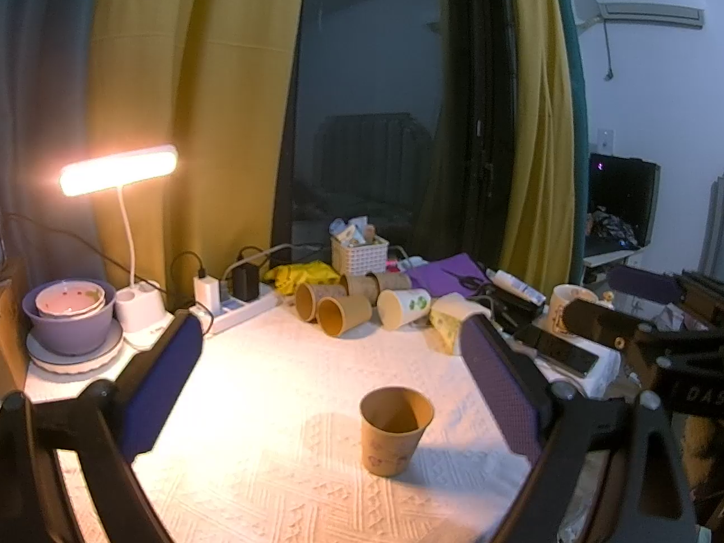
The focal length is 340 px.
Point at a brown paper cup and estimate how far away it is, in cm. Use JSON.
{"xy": [336, 313], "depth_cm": 58.7}
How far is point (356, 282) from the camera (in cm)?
65.3
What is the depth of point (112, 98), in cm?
40.9
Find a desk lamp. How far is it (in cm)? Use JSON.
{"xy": [142, 316], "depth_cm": 49.9}
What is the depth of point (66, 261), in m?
0.454
